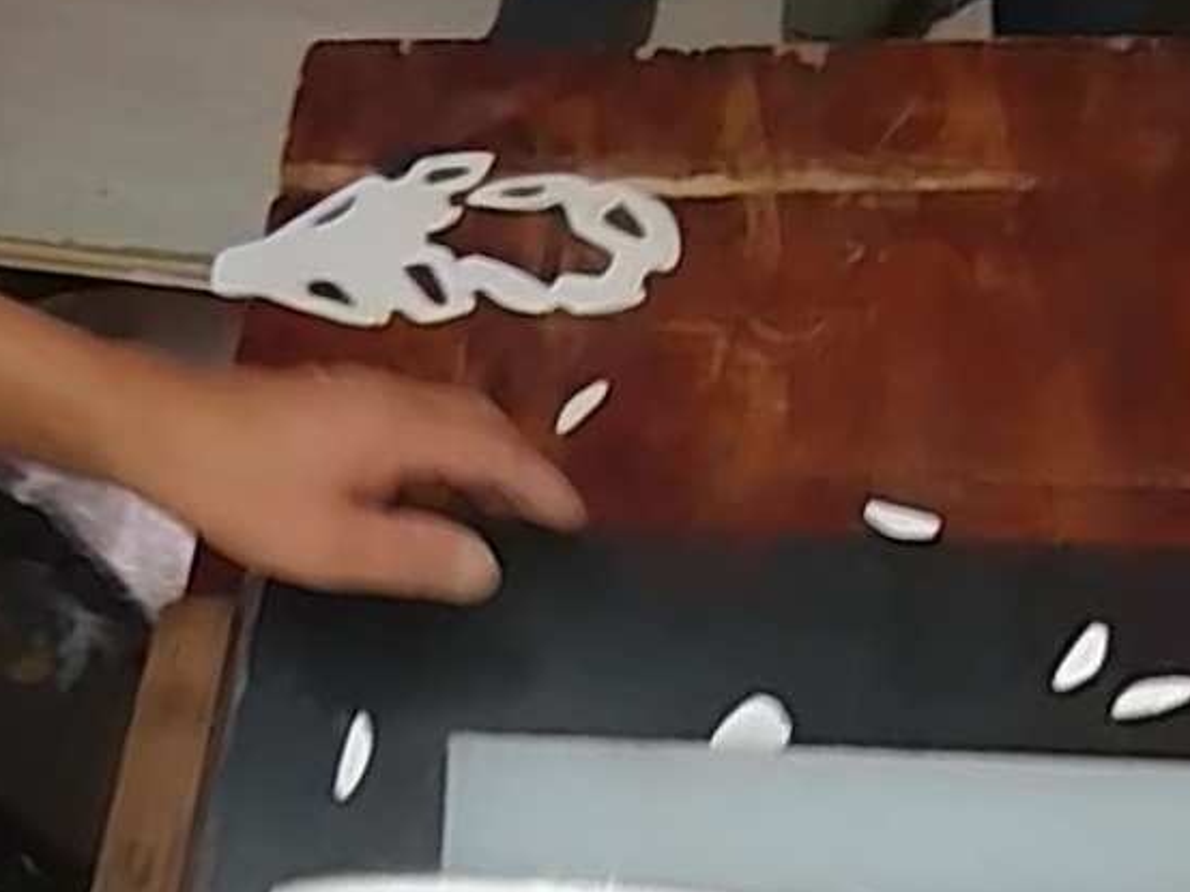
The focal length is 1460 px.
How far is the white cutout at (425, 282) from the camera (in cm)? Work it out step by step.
Opposite edges: (212, 262), (682, 238)
Real size ≈ 24.1 cm
Size in the image = √((682 − 212)² + (262 − 238)²) = 471 px
Depth = focal length × real size / size in the image = 1460 × 24.1 / 471 = 74.7 cm
